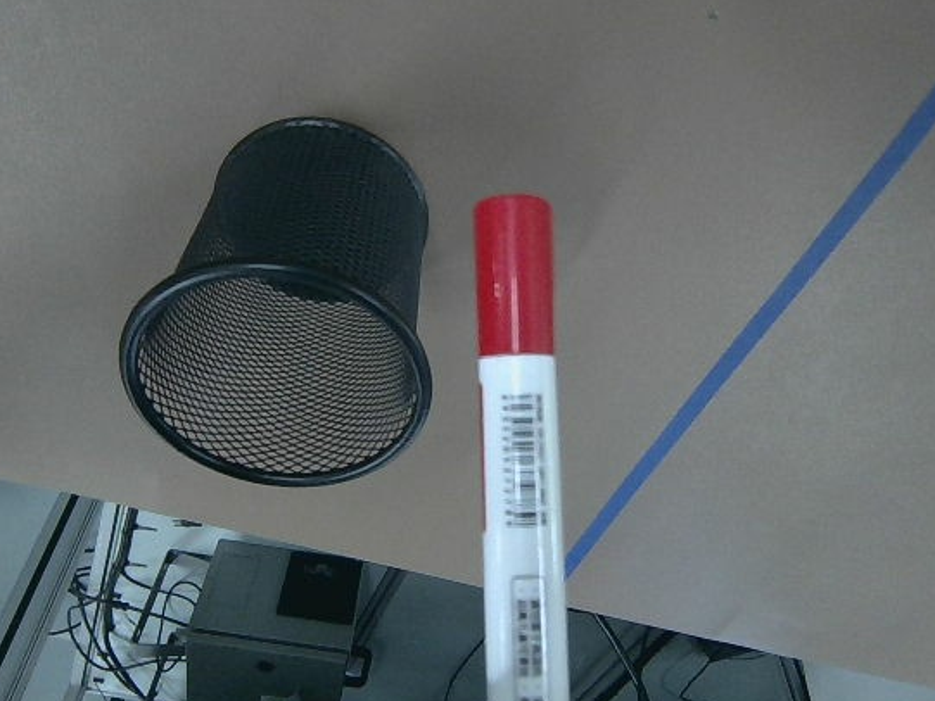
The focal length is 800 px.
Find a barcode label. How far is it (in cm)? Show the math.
Location: (522, 410)
Endpoints: (521, 394), (525, 525)
Apparent size = √((525 - 521)² + (525 - 394)²) = 131 px
Physical size ≈ 2.3 cm
Distance = focal length × physical size / apparent size = 800 × 2.3 / 131 = 14.0 cm
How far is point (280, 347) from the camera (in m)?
0.297
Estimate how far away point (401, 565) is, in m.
0.484
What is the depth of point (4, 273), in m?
0.343
